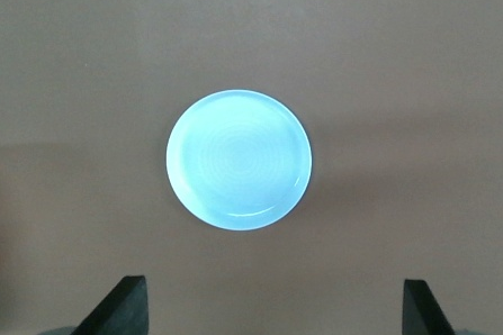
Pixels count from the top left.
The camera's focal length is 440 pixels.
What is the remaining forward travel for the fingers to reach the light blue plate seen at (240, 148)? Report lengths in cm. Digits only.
41.0
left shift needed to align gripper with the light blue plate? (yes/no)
yes
